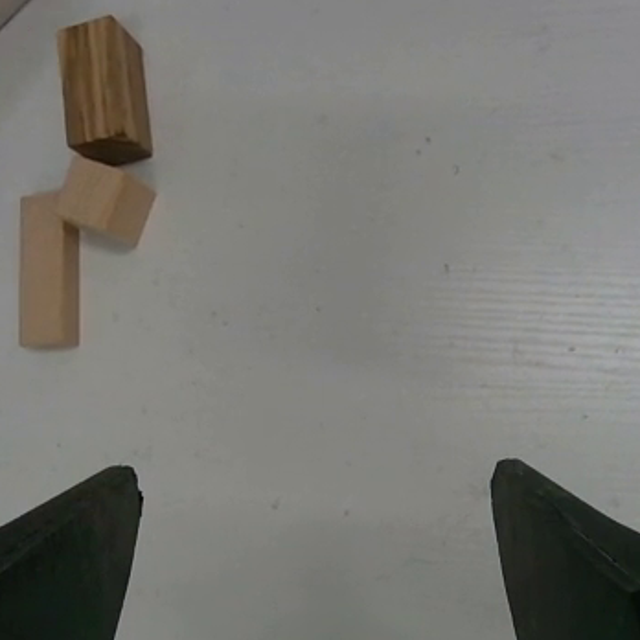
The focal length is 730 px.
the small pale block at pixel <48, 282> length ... 7.7 cm
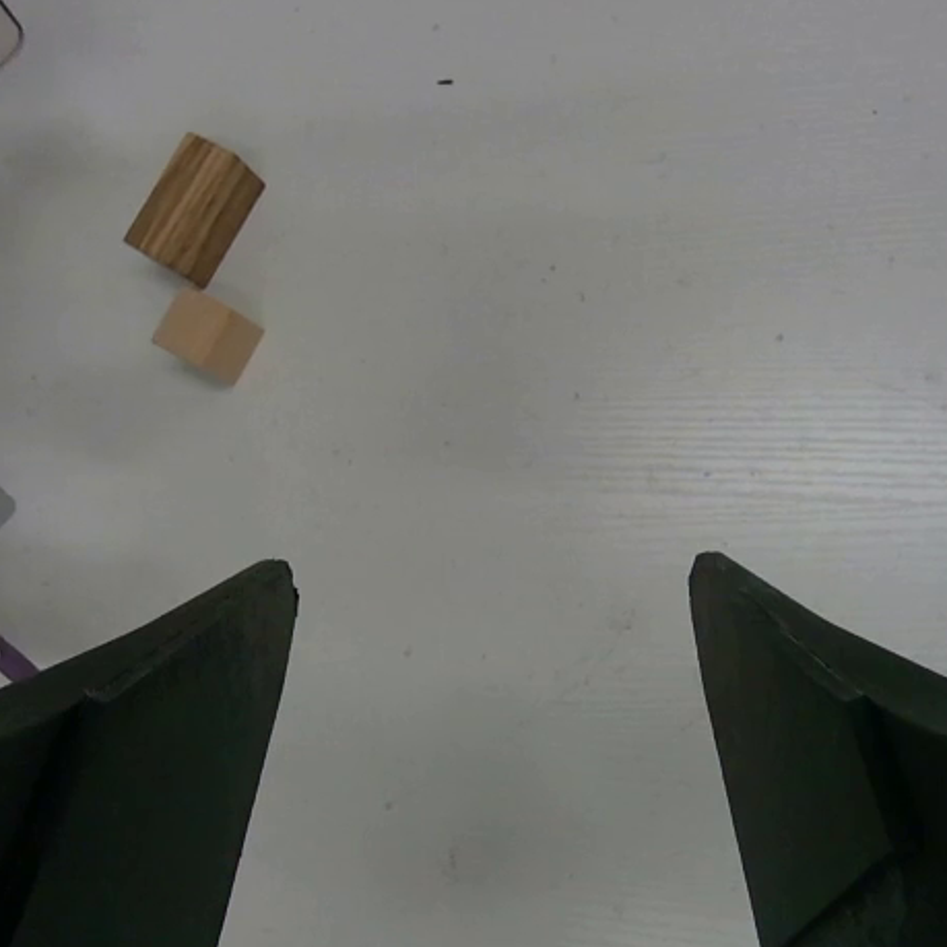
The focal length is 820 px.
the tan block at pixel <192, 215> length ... 5.9 cm
